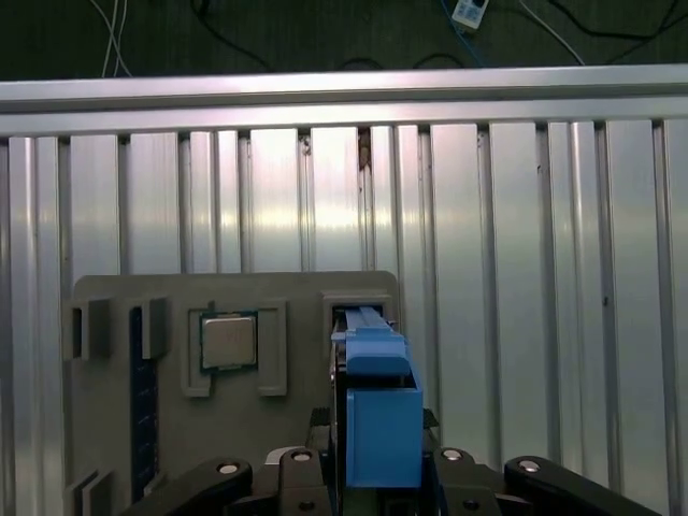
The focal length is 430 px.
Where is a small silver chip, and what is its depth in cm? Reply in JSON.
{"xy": [228, 335], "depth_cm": 26.1}
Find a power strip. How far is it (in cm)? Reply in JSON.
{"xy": [471, 20], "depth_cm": 112.5}
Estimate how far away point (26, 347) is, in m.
0.28
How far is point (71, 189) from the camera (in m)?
0.28
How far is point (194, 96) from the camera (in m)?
0.28
